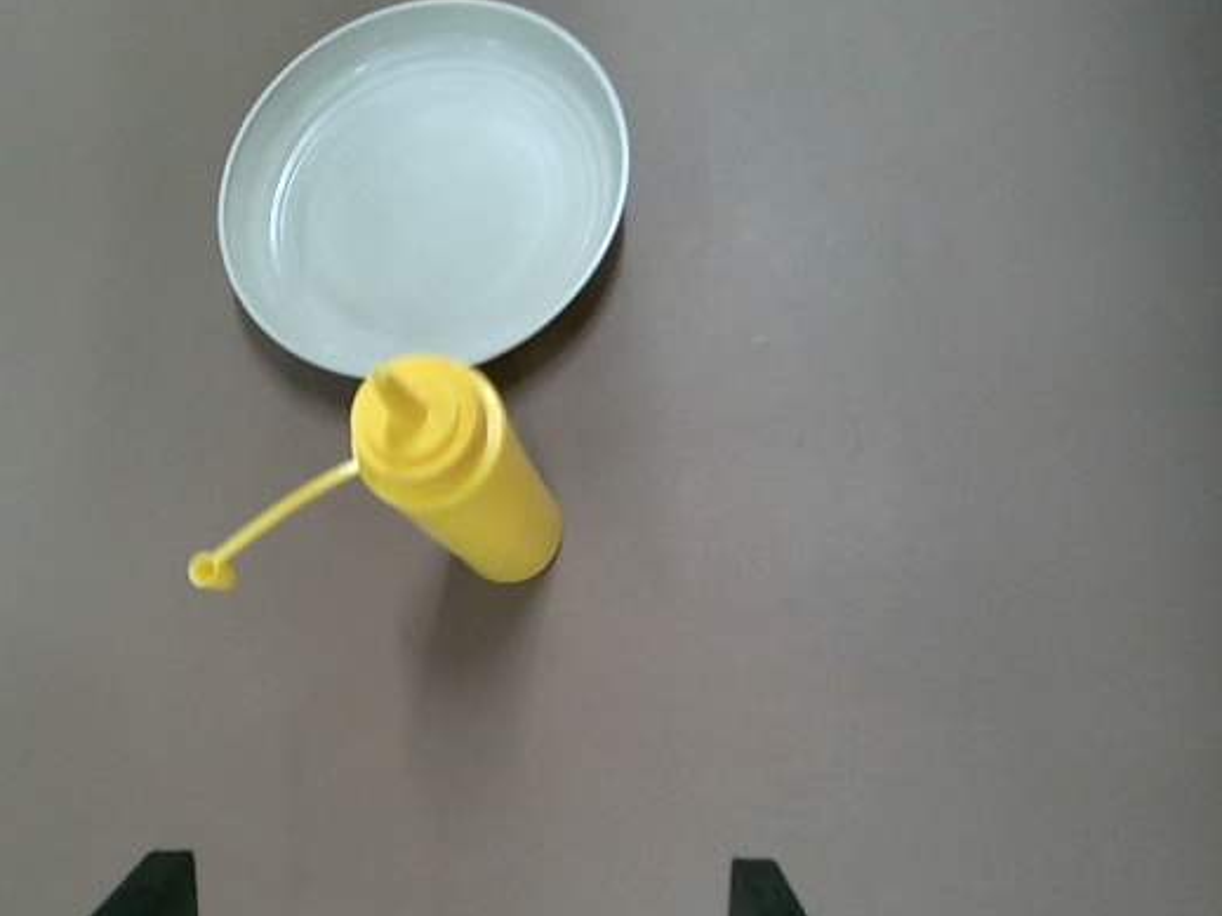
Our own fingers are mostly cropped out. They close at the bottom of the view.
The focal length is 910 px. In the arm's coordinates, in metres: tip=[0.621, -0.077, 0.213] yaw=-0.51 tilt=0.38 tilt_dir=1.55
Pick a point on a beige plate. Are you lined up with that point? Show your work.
Beige plate: pixel (424, 182)
Going straight down, the gripper lands at: (597, 802)
Offset right in the picture ~ -0.076 m
Offset up in the picture ~ 0.292 m
Picture right, in the arm's axes = (cos(yaw), sin(yaw)) = (cos(-0.51), sin(-0.51)) = (0.873, -0.488)
Picture up, in the arm's axes = (-sin(yaw), cos(yaw)) = (0.488, 0.873)
Move = offset right * picture right + offset up * picture up = -0.076 * (0.873, -0.488) + 0.292 * (0.488, 0.873) = (0.076, 0.292) m
Goal = tip + move = (0.621, -0.077) + (0.076, 0.292) = (0.697, 0.215) m
Distance to move = sqrt(0.076**2 + 0.292**2) = 0.302 m
Lined up (within 0.02 m)? 0.302 >= 0.02, so no
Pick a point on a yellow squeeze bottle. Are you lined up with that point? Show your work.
Yellow squeeze bottle: pixel (457, 472)
Going straight down, the gripper lands at: (597, 802)
Offset right in the picture ~ -0.023 m
Offset up in the picture ~ 0.101 m
Picture right, in the arm's axes = (cos(yaw), sin(yaw)) = (cos(-0.51), sin(-0.51)) = (0.873, -0.488)
Picture up, in the arm's axes = (-sin(yaw), cos(yaw)) = (0.488, 0.873)
Move = offset right * picture right + offset up * picture up = -0.023 * (0.873, -0.488) + 0.101 * (0.488, 0.873) = (0.029, 0.099) m
Goal = tip + move = (0.621, -0.077) + (0.029, 0.099) = (0.650, 0.022) m
Distance to move = sqrt(0.029**2 + 0.099**2) = 0.103 m
Lined up (within 0.02 m)? 0.103 >= 0.02, so no
